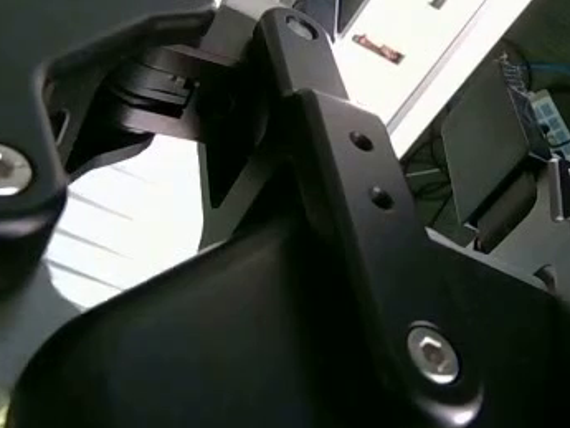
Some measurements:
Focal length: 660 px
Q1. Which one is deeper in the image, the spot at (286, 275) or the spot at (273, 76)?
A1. It would be the spot at (273, 76).

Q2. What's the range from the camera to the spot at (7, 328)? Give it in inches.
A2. Approximately 2.7 inches.

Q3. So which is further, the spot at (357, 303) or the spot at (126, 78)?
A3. The spot at (126, 78) sits farther back.

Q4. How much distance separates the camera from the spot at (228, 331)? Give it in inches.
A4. The spot at (228, 331) sits about 2.8 inches away.

